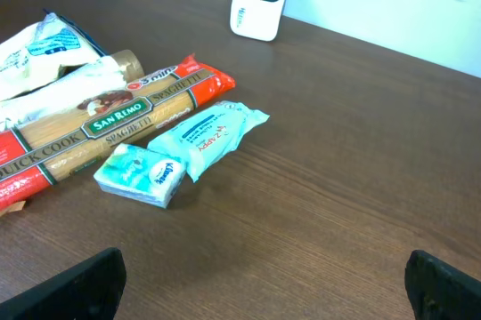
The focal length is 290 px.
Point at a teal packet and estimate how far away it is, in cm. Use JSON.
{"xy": [207, 136], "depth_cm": 32.5}
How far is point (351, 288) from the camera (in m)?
0.272
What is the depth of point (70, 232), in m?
0.273
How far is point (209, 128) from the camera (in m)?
0.333
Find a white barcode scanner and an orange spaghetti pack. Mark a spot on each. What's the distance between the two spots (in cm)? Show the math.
White barcode scanner: at (250, 19), depth ≈ 52.6 cm
Orange spaghetti pack: at (38, 152), depth ≈ 28.8 cm
Offset in the image plane ≈ 32.1 cm
Depth offset = 52.6 - 28.8 = 23.8 cm
Straight-line distance = sqrt(offset in the image plane^2 + depth offset^2) = sqrt(32.1^2 + 23.8^2) = 40.0 cm
